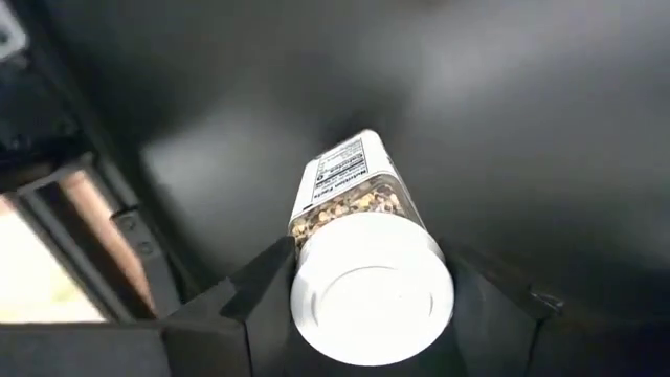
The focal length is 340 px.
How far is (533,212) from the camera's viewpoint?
0.827 feet

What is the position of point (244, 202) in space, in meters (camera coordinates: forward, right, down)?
(0.243, -0.067, 0.008)

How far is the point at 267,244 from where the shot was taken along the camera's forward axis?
0.839ft

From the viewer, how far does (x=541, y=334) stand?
2.35 inches

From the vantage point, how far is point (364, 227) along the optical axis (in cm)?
8.6

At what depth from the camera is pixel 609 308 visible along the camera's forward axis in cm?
28.8

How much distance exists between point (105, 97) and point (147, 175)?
5.4 cm

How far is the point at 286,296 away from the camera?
0.089m

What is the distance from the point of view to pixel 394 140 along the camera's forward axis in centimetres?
22.9

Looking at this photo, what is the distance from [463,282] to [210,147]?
0.190 m

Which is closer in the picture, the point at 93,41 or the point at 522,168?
the point at 93,41

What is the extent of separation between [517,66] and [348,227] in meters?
0.190

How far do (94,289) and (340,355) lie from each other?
9.45 inches

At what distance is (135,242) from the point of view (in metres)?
0.231

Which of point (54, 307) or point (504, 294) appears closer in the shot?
point (504, 294)

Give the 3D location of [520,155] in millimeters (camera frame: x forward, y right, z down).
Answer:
(236, 128, -25)

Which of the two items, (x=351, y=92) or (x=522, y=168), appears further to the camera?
(x=522, y=168)
